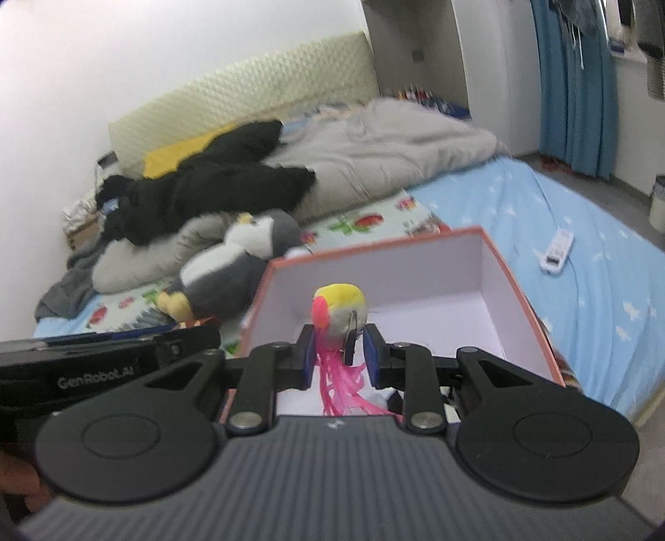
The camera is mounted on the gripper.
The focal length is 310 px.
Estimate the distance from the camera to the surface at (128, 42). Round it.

about 4 ft

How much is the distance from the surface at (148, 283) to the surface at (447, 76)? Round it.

about 7 ft

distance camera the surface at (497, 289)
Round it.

about 1 ft

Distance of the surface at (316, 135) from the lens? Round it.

about 4 ft

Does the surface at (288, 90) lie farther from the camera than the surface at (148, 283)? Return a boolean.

true

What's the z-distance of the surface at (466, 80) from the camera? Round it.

about 5 ft

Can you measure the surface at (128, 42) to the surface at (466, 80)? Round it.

about 7 ft

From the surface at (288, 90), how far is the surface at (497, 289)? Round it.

about 6 ft

